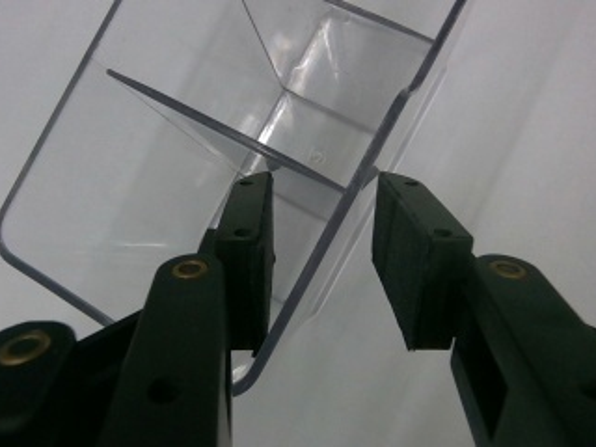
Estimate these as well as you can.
How far away from the viewer does point column 4, row 325 sit? Answer in inches. Roughly is fine. Answer in JSON.
Answer: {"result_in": 8}
Depth-wise, point column 21, row 138 or point column 414, row 403: which comes first? Answer in JSON.
Answer: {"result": "point column 414, row 403"}
How distant is point column 64, row 84 from point column 554, row 274? Answer in inches. Roughly is fine. Answer in JSON.
Answer: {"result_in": 9}
What's the depth to point column 64, row 84? Answer in inches. Roughly is fine. Answer in JSON.
Answer: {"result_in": 8}
farther from camera: point column 159, row 310 or point column 554, row 274? Answer in JSON.
Answer: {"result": "point column 554, row 274"}
how far away is point column 4, row 325 from point column 181, row 269
Answer in inches. Roughly is fine. Answer in JSON.
Answer: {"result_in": 7}
Determine the distance from point column 159, row 310 to point column 21, row 138. Answer in inches. Roughly is fine. Answer in JSON.
Answer: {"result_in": 7}
